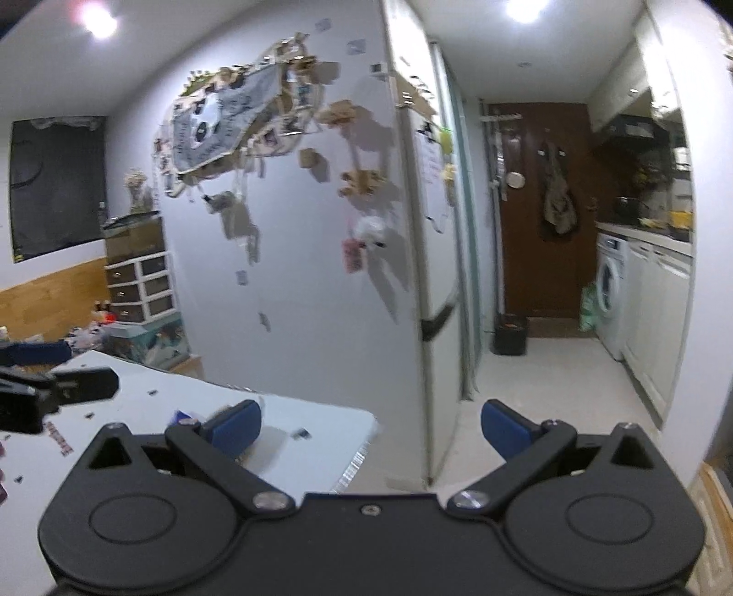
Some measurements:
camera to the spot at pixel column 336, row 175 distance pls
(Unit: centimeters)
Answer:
95.4 centimeters.
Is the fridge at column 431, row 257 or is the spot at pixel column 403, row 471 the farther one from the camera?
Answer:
The spot at pixel column 403, row 471.
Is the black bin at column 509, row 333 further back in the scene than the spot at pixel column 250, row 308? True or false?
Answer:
True.
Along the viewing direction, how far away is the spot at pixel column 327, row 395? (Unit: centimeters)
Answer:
122.5 centimeters.
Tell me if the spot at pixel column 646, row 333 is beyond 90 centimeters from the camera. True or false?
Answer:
True.
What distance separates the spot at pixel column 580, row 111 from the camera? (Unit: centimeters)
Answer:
210.4 centimeters.
